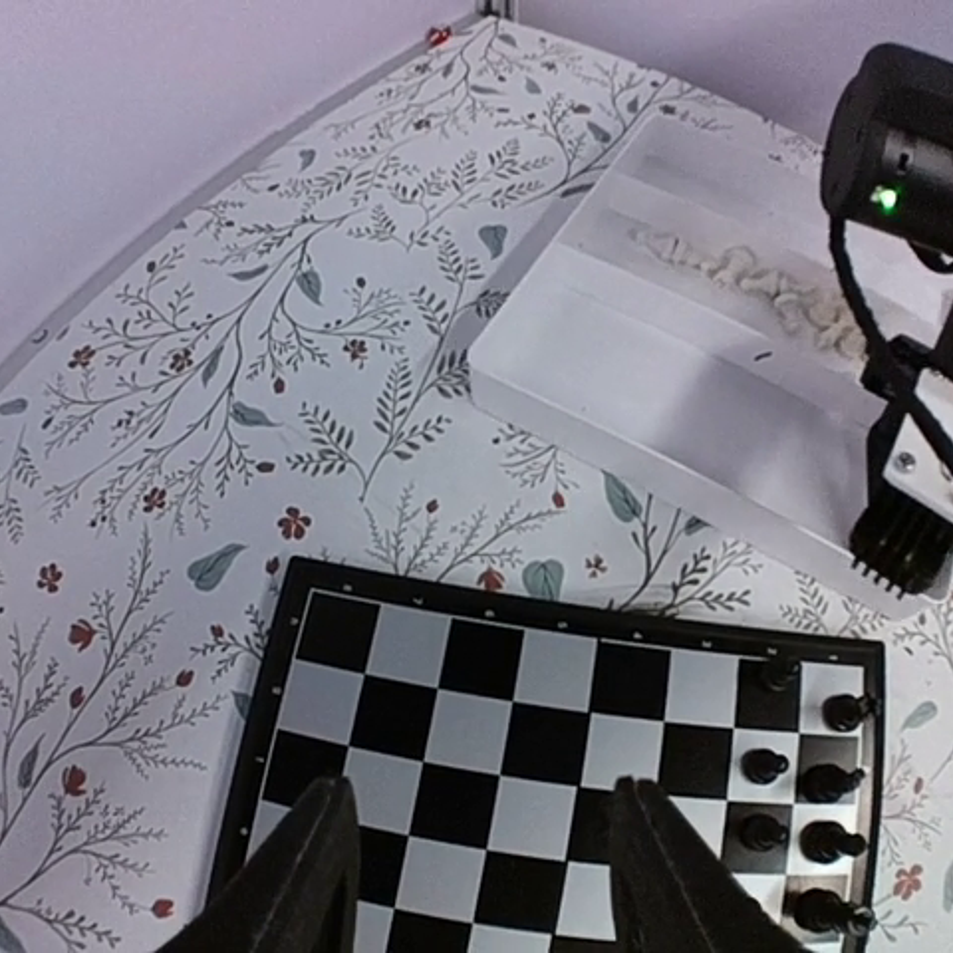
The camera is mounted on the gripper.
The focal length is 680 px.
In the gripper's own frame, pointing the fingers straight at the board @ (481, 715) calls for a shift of 1mm to the left and 120mm down.
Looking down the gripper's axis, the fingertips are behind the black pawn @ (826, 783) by 100mm.
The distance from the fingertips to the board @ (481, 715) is 180mm.
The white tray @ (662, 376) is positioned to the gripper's right.
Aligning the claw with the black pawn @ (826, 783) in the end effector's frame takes 147mm to the right and 141mm down.
